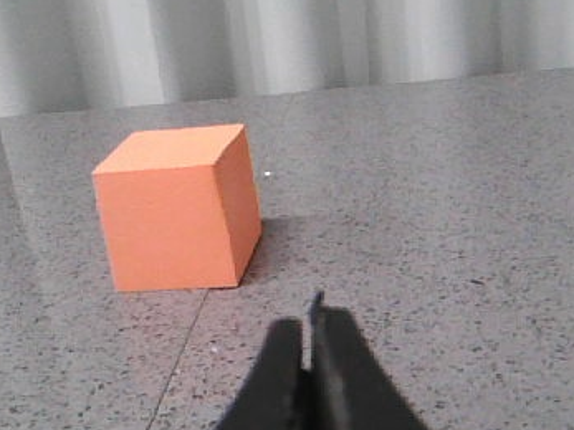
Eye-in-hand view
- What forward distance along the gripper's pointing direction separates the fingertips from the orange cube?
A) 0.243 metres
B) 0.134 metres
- A) 0.243 metres
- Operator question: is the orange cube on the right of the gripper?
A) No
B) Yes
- A) No
